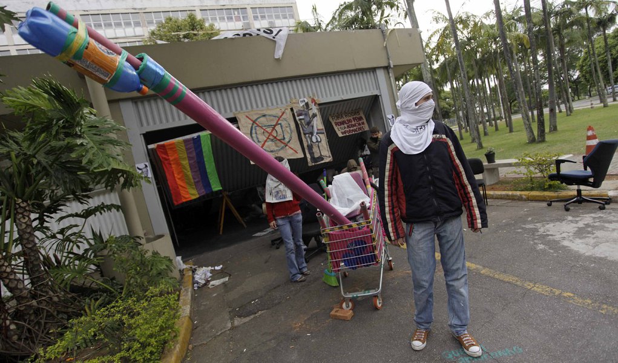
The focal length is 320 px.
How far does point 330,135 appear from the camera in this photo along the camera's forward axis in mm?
10133

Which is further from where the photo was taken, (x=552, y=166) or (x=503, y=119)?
(x=503, y=119)

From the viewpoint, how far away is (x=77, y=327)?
116 inches

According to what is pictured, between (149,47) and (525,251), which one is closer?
(525,251)

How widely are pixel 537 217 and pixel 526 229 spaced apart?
25.3 inches

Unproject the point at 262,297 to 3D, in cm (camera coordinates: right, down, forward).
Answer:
(-66, 165, 454)

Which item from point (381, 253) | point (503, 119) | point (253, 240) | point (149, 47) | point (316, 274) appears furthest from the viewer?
point (503, 119)

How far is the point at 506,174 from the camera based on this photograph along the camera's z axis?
8641 millimetres

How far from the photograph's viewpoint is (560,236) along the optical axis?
4.30 meters

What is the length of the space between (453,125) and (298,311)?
7189cm

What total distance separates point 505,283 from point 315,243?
12.2ft

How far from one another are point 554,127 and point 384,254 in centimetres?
1664

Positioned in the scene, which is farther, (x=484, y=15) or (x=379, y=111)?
(x=484, y=15)

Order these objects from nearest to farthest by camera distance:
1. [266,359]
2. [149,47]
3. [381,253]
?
[266,359]
[381,253]
[149,47]

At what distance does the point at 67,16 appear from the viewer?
1.68 m

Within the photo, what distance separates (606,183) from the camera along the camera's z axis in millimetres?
5969

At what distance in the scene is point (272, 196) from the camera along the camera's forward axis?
4.65 metres

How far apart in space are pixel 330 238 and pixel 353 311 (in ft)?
2.77

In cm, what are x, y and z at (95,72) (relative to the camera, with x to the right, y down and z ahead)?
(-111, -57, 167)

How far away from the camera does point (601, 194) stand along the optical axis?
5367 mm

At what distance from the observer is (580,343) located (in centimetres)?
240

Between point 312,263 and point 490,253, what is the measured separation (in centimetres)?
268

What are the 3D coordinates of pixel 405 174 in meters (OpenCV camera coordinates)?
(0.78, -0.06, 2.58)
